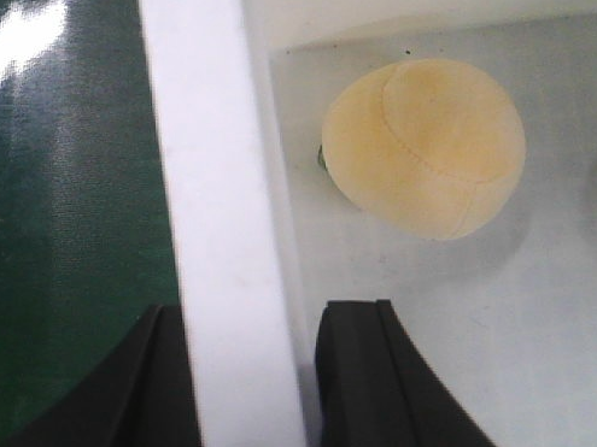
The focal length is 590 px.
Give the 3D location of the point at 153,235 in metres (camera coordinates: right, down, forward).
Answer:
(-0.073, 0.006, 0.297)

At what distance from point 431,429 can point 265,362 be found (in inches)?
0.91

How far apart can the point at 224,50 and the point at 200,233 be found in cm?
2.9

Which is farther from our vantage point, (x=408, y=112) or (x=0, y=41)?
(x=0, y=41)

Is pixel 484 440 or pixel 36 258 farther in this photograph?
pixel 36 258

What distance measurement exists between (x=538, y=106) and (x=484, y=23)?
2.13 inches

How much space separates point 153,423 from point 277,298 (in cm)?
2.4

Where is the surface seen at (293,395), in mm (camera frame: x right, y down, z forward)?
(-1, 24, 84)

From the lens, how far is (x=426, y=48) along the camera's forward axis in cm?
31.1

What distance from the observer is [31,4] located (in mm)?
303

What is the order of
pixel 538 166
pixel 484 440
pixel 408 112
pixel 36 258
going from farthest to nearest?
pixel 538 166
pixel 36 258
pixel 408 112
pixel 484 440

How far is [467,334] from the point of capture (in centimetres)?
31.1

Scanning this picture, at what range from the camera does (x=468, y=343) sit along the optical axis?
311 mm

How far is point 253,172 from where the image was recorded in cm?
9.0

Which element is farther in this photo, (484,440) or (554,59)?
(554,59)

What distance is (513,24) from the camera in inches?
12.64

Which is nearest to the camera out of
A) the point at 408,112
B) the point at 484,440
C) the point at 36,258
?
the point at 484,440

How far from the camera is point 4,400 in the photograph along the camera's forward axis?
0.277m

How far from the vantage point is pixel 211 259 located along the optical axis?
87mm

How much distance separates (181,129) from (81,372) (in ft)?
0.750

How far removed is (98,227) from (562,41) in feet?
0.873

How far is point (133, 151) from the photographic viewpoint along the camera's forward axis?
301 millimetres

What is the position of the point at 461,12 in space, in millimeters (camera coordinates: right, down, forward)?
(76, -99, 280)
